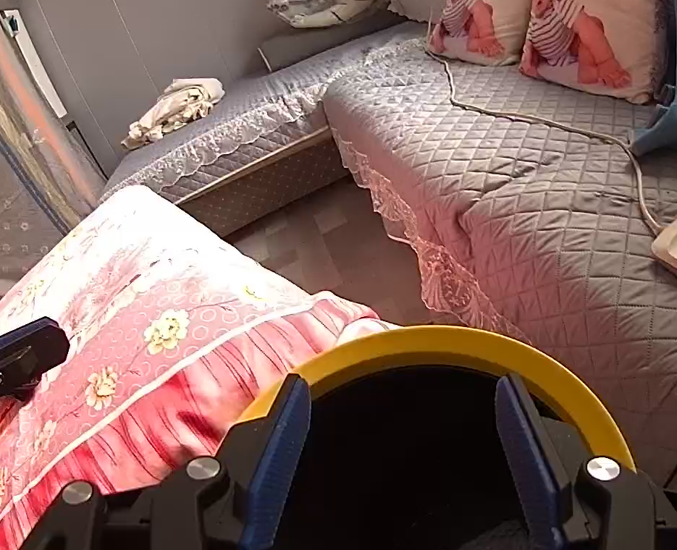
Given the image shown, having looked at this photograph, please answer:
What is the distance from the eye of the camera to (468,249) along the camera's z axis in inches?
24.44

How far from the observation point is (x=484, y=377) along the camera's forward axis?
27.6 centimetres

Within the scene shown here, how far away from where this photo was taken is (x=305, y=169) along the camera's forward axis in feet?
5.20

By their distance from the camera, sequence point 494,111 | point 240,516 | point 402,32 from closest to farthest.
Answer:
point 240,516
point 494,111
point 402,32

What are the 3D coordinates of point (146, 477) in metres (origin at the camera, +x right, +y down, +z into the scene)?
(-0.150, 0.151, 0.290)

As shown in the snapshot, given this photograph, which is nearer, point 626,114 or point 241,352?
point 241,352

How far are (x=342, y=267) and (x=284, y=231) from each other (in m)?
0.39

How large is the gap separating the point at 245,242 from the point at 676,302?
4.973 feet

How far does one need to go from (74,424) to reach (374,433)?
0.26m

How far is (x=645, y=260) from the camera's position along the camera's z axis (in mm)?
375

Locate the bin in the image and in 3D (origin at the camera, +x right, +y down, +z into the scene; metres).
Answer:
(442, 341), at (0.068, 0.045, 0.288)

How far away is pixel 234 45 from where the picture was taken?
211.8 centimetres

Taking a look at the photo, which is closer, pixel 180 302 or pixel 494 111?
pixel 180 302

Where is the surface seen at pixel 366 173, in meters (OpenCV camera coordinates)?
(0.063, -0.243, 1.048)

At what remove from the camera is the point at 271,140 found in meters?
1.48

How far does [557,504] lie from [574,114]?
2.579 ft

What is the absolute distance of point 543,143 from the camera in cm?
62.9

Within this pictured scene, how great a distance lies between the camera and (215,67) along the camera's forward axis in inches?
84.84
